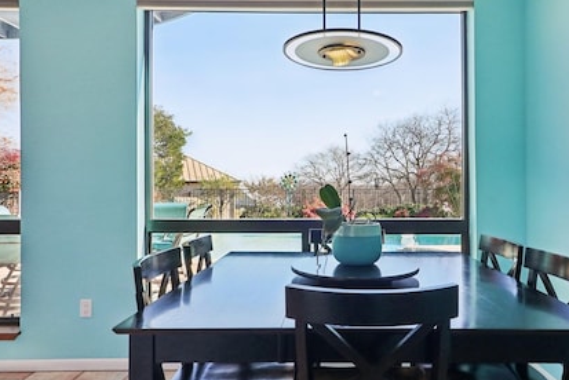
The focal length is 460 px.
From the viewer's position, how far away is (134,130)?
3098 mm

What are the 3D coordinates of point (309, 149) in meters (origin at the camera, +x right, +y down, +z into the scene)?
(0.18, -0.28, 3.15)

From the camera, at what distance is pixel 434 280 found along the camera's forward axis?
5.62 feet

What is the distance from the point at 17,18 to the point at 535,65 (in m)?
3.38

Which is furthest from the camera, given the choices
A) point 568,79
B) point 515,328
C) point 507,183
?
point 507,183

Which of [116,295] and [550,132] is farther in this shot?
[116,295]

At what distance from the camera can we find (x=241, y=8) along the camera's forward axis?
3052 millimetres

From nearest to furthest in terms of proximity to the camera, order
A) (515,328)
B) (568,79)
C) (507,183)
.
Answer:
1. (515,328)
2. (568,79)
3. (507,183)

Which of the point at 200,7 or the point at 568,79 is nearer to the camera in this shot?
the point at 568,79

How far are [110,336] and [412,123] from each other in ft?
7.98

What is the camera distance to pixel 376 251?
1.86 metres

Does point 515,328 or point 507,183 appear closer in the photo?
point 515,328

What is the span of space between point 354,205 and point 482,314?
6.11 feet

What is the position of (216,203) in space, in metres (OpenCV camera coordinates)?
(-0.45, 0.09, 3.21)

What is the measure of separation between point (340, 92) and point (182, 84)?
110 cm

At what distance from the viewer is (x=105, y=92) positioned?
311cm

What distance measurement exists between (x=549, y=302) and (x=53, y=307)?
294 cm

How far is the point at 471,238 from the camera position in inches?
116

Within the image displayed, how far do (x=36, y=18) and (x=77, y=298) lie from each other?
182 centimetres

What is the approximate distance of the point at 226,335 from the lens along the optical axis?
4.29 ft

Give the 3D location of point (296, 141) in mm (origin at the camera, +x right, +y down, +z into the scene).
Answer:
(96, -337, 3157)

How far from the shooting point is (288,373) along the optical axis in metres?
1.58

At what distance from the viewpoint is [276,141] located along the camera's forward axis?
3174 millimetres
